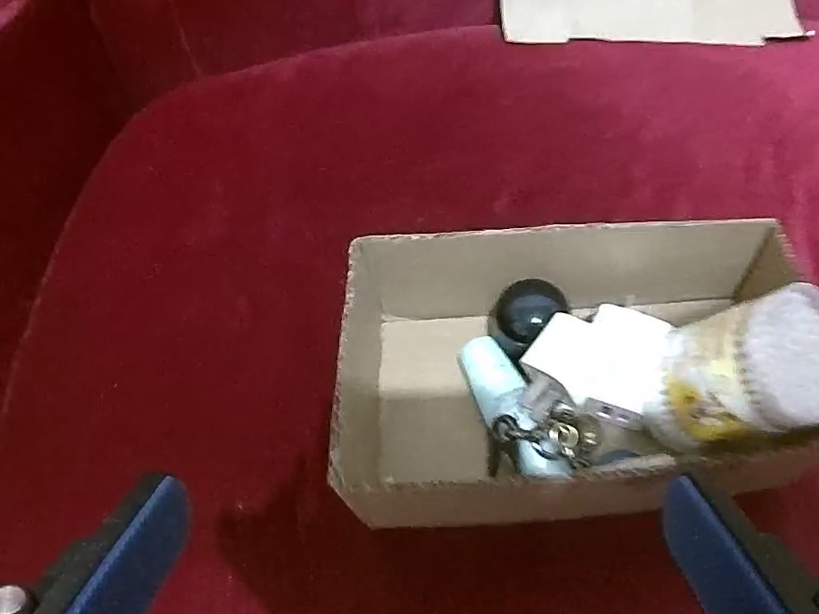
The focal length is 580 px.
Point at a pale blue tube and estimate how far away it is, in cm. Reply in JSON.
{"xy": [499, 387], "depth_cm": 26.6}
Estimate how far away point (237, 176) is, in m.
0.412
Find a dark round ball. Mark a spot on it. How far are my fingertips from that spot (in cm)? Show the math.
Where the fingertips would meet: at (419, 461), depth: about 13.1 cm
Dark round ball: at (531, 311), depth: about 26.8 cm
Ahead = object depth - fingertip depth = 26.8 - 13.1 = 13.7 cm
Right of the fingertips: about 5.2 cm
Down from the fingertips: about -3.4 cm
Distance = sqrt(ahead^2 + right^2 + down^2) = sqrt(13.7^2 + 5.2^2 + (-3.4)^2) = 15.0 cm
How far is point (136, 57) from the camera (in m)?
0.498
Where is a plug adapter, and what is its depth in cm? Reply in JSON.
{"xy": [602, 351], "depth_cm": 26.5}
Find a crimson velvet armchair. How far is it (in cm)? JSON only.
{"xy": [580, 151], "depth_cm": 37.3}
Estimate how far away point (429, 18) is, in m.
0.490
